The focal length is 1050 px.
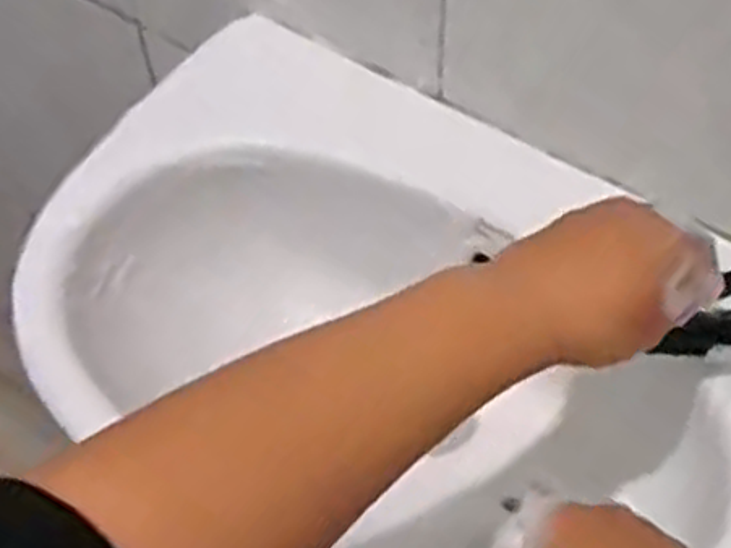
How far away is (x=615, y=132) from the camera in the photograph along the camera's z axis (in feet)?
1.888

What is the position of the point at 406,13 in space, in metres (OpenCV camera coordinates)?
(0.026, -0.146, 0.622)

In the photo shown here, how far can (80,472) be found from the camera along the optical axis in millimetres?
318

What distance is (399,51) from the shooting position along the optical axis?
0.646 meters

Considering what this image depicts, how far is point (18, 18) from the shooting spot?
5.071 feet

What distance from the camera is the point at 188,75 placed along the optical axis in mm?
666

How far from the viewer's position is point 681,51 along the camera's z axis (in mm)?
523

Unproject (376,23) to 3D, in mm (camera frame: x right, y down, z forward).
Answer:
(10, -146, 645)

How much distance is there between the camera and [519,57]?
0.585 m

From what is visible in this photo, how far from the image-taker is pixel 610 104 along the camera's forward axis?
567 millimetres

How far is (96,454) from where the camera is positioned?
1.069ft

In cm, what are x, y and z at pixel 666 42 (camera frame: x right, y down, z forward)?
(15.1, -11.4, 52.4)
